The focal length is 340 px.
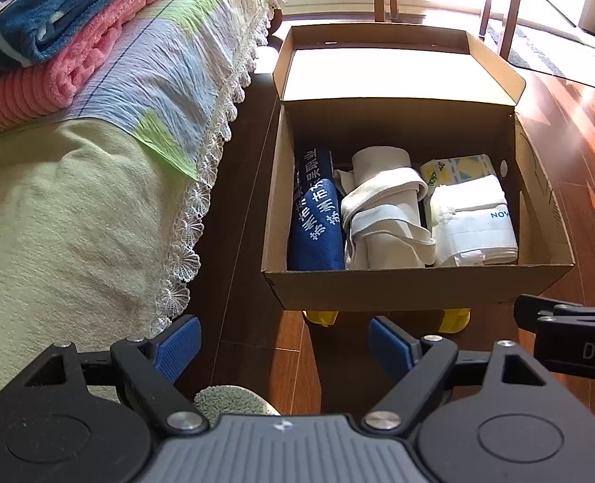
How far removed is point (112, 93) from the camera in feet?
0.997

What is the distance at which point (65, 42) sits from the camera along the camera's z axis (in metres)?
0.238

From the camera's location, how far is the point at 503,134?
15.22 inches

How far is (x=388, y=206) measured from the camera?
0.348 m

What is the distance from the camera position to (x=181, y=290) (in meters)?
0.424

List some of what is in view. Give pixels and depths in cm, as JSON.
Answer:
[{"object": "yellow-patterned bag", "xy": [459, 169], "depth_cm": 38.3}, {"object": "open cardboard box", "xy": [415, 285], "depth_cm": 30.1}, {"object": "bed", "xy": [36, 219], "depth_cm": 22.6}]

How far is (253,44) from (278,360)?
643mm

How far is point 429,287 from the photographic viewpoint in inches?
12.09

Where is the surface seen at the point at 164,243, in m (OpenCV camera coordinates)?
(-0.167, 0.002, 0.399)

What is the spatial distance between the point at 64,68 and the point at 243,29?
1.460 ft

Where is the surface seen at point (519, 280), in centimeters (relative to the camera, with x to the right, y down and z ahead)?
(22.1, 3.8, 28.1)

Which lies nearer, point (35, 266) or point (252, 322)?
point (35, 266)

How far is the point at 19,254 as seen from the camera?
0.208 metres

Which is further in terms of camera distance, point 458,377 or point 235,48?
point 235,48

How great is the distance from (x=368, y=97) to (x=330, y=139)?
0.259 ft

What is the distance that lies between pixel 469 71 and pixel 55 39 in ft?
1.797

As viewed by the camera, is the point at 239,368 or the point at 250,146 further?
the point at 250,146

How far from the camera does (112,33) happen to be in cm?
32.0
